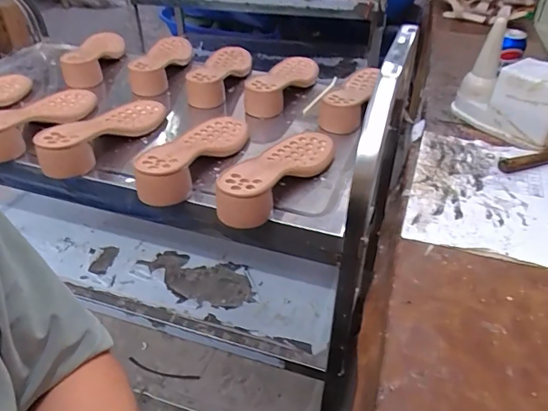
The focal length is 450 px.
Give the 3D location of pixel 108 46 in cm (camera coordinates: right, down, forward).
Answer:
(-35.0, -33.7, 97.7)

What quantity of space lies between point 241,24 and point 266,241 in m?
1.901

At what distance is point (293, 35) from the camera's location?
7.114 ft

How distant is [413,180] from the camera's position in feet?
2.190

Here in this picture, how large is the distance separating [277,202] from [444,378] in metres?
0.282

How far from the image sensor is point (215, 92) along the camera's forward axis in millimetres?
813

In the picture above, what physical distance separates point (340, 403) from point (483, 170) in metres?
0.430

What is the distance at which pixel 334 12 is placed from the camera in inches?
61.19

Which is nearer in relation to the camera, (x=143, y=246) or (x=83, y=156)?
(x=83, y=156)

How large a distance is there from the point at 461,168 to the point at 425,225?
6.87 inches

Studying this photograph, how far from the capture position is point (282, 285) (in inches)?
33.44

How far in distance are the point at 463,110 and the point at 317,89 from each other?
0.286 m

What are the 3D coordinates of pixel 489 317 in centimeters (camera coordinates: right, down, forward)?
(23.4, 12.2, 47.4)

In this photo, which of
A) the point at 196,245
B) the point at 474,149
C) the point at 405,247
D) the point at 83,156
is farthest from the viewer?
the point at 196,245

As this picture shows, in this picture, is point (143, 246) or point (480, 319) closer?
point (480, 319)

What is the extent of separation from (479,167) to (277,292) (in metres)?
0.410

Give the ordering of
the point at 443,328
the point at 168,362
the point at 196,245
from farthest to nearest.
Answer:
the point at 168,362
the point at 196,245
the point at 443,328

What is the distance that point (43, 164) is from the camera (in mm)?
612

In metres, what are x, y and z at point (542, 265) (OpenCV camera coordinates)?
(0.326, 0.073, 0.532)

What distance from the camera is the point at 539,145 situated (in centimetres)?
74.7

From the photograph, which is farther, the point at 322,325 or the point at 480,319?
the point at 322,325

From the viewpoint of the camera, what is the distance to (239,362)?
40.70 inches

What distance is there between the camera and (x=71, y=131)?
64.3 cm
